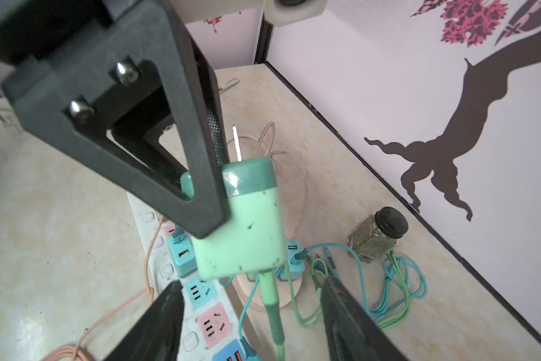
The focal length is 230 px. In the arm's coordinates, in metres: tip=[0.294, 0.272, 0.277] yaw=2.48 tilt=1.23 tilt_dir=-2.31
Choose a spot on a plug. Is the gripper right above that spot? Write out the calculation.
Plug: at (245, 235)
Spot straight below the gripper: (208, 356)
Offset right in the image ~ -0.005 m, ignoring height (the point only appears right of the landing spot because of the viewpoint)
Offset up in the image ~ 0.016 m
Image right, in the arm's axes = (cos(yaw), sin(yaw)) = (cos(2.48), sin(2.48)) = (-0.789, 0.614)
Image up, in the arm's axes = (-sin(yaw), cos(yaw)) = (-0.614, -0.789)
Move = offset right * image right + offset up * image up = -0.005 * (-0.789, 0.614) + 0.016 * (-0.614, -0.789) = (-0.006, -0.016) m
Target = tip + move = (0.294, 0.272) + (-0.006, -0.016) = (0.288, 0.256) m
Length of the move = sqrt((-0.006)**2 + (-0.016)**2) = 0.017 m
Lined up (within 0.02 m)? 0.017 < 0.02, so yes
